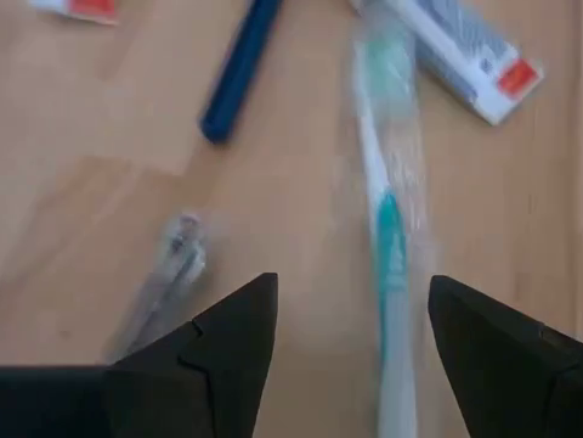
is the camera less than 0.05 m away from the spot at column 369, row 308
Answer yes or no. no
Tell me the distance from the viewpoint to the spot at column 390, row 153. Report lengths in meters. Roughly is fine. The depth is 0.14 m.
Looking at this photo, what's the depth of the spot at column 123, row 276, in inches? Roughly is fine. 5 in or so.
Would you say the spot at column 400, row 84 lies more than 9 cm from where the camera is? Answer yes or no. yes
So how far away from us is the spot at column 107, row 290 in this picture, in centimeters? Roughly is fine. Estimated at 13 cm.
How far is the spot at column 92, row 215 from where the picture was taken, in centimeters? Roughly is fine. 14 cm from the camera.
